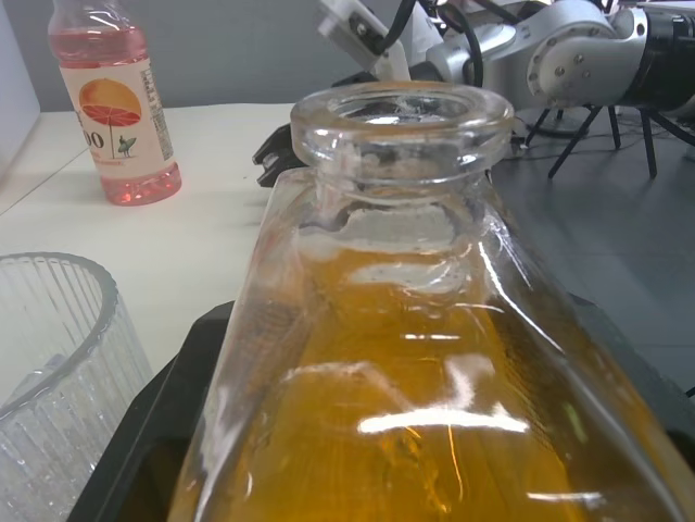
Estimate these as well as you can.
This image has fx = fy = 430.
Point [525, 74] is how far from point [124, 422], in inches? 11.5 in
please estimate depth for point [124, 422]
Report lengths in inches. 2.6 in
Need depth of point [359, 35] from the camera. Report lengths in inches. 9.6 in
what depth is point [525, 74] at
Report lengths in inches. 10.8 in
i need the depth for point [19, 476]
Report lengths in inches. 3.1 in
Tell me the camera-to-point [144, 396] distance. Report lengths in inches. 2.7 in
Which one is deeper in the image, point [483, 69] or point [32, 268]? point [483, 69]
